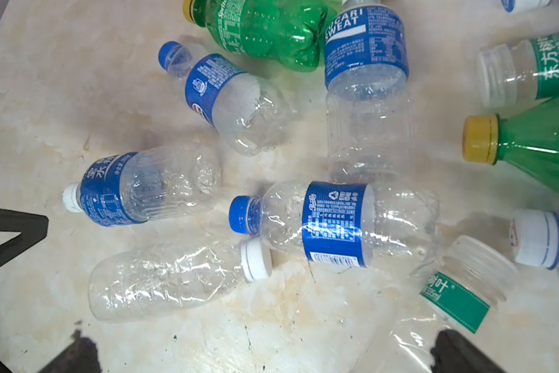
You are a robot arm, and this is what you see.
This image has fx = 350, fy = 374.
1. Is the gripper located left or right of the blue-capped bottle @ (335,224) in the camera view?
Left.
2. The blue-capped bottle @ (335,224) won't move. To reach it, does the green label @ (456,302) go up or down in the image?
Up.
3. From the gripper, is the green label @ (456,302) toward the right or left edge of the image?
Right.
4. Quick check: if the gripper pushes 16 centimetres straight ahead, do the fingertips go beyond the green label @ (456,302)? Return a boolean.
True
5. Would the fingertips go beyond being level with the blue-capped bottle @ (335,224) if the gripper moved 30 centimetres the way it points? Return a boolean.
True
